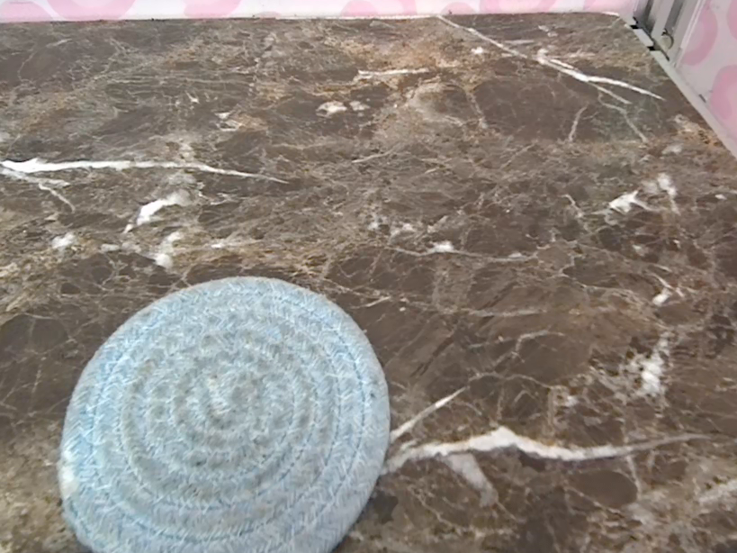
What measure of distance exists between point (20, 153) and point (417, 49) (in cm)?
22.2

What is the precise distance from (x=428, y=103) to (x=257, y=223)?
0.123 meters

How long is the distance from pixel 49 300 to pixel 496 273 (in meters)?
0.177

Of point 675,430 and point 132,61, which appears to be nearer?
point 675,430

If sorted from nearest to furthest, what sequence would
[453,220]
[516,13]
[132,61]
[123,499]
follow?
[123,499], [453,220], [132,61], [516,13]

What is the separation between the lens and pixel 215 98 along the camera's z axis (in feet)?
1.084

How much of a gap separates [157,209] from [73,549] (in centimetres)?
13.6

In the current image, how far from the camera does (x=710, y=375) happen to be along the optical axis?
22.5cm

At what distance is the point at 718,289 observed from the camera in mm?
252

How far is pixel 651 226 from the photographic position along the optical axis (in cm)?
27.5

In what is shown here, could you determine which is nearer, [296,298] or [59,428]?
[59,428]

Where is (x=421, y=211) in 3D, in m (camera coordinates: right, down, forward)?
(0.025, -0.029, 0.278)

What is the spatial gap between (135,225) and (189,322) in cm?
6.4

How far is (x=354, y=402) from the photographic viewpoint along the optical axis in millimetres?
210

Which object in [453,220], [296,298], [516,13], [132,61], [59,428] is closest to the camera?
[59,428]

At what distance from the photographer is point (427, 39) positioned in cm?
37.7

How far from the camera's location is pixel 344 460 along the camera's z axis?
0.643 feet

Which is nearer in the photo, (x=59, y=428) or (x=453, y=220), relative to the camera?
(x=59, y=428)

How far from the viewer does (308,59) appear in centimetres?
35.9

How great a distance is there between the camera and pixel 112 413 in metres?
0.206

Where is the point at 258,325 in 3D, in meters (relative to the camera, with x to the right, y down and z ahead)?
(-0.040, 0.016, 0.229)

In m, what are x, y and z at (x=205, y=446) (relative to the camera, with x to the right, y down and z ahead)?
(-0.050, 0.049, 0.198)

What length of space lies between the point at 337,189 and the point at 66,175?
4.92 inches
